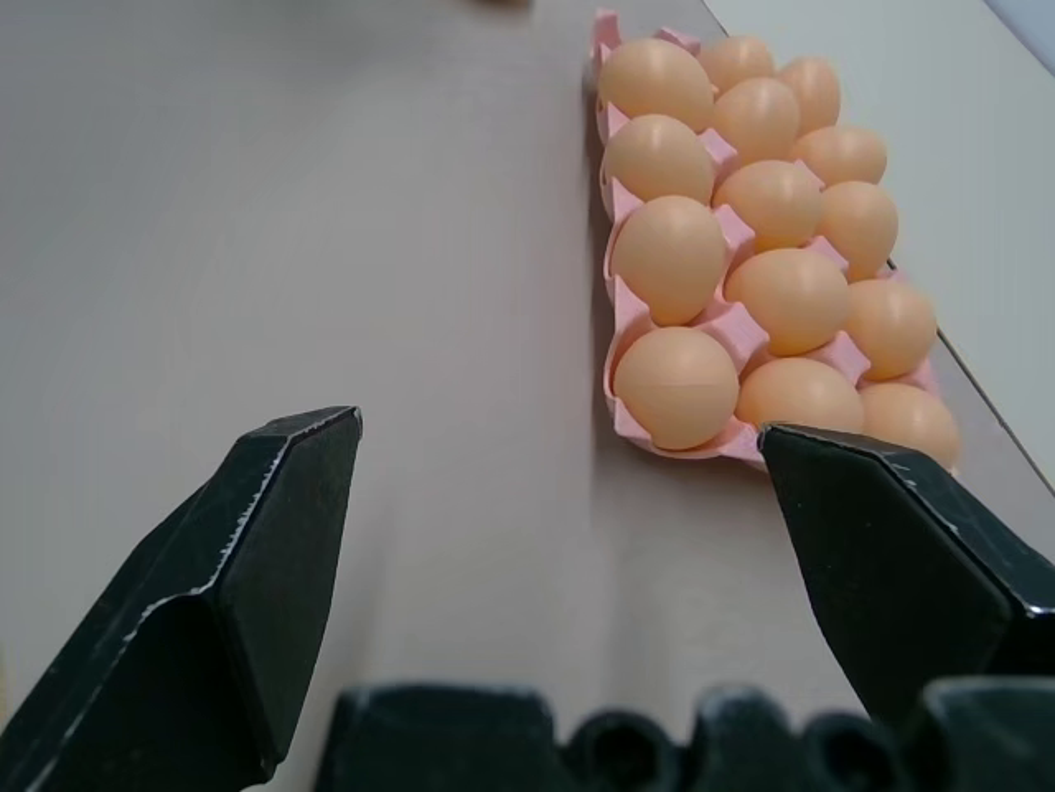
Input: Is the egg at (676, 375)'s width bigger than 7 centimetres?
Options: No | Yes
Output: No
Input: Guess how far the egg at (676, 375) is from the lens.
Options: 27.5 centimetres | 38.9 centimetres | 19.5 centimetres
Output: 19.5 centimetres
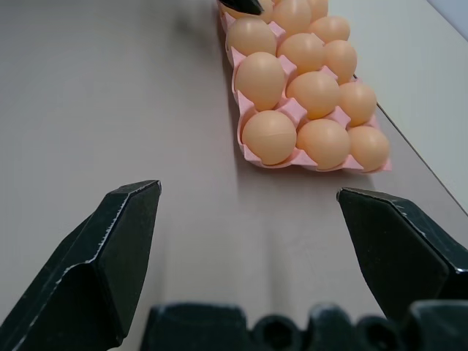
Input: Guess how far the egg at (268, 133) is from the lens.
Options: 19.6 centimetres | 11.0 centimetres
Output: 19.6 centimetres
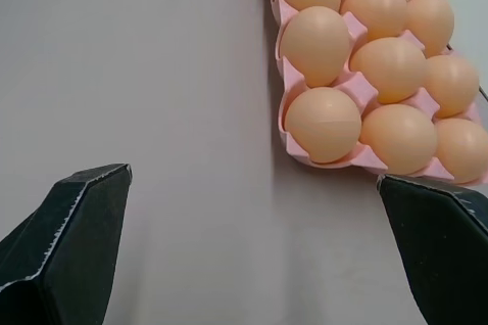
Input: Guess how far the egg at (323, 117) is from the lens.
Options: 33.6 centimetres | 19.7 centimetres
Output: 19.7 centimetres
